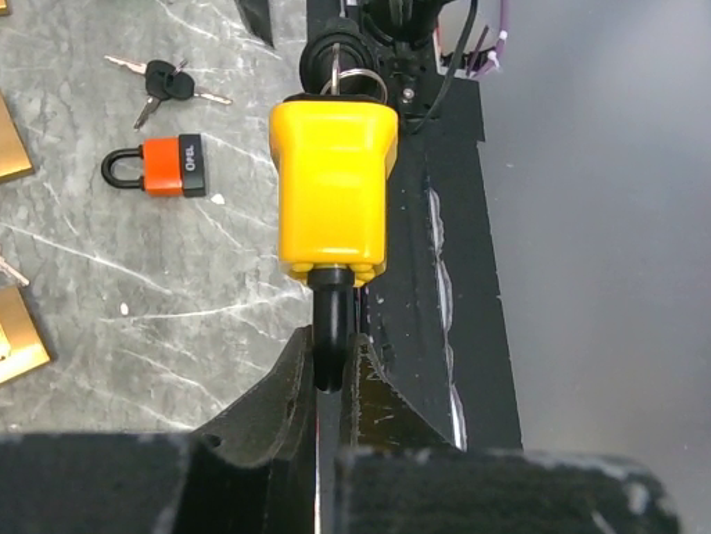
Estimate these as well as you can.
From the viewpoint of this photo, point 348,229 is 11.2 centimetres away.
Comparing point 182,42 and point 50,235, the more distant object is point 182,42.
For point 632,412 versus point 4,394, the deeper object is point 632,412.
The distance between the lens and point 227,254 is 40.5 centimetres.
